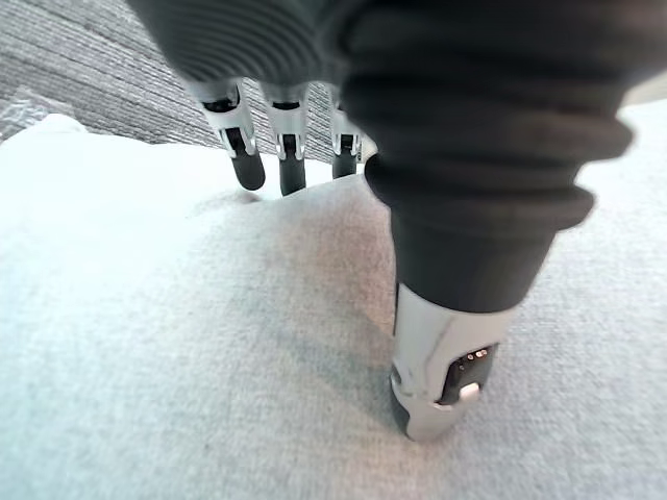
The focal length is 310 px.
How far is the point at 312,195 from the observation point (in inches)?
5.69

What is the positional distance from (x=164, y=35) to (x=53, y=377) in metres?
0.108

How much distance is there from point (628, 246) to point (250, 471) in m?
0.155

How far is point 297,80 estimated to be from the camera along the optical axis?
8.4 centimetres

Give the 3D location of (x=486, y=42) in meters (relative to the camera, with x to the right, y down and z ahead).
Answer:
(0.020, -0.030, 0.044)

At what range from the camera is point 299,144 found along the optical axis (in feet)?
0.467

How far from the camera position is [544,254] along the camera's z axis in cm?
6.4

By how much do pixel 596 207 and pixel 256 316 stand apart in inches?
5.61

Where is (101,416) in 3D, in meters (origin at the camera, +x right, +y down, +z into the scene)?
(-0.073, 0.048, 0.095)

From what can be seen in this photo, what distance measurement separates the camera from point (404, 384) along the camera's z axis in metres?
0.085

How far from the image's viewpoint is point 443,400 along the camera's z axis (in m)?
0.083

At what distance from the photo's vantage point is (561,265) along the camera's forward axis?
118mm

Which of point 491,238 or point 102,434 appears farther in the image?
point 102,434

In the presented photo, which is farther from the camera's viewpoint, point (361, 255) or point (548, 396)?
point (361, 255)

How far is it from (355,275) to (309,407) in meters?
0.049

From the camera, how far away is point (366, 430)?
0.309ft

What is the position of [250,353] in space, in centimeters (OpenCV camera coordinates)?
(-3.1, 3.2, 10.5)

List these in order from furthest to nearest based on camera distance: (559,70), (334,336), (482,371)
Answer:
(334,336) > (482,371) > (559,70)

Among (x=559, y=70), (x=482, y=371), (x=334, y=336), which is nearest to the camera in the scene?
(x=559, y=70)

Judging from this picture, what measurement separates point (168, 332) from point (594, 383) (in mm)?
140

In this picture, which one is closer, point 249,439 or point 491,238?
point 491,238

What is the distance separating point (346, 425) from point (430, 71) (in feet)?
0.305

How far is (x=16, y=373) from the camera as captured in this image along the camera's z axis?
0.101m
